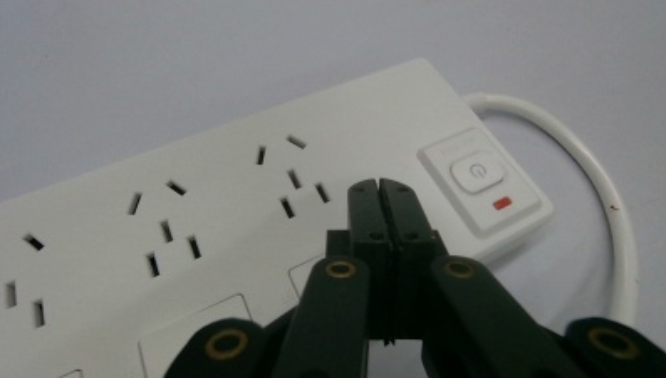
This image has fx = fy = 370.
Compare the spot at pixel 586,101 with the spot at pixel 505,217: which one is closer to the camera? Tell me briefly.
The spot at pixel 505,217 sits closer.

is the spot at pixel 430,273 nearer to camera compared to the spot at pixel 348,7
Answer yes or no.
Yes

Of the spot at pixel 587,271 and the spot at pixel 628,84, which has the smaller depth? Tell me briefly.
The spot at pixel 587,271 is nearer.

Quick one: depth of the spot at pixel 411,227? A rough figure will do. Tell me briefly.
Looks like 8 cm.

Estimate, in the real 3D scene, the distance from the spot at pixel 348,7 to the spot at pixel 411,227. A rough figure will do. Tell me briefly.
Just about 17 cm.

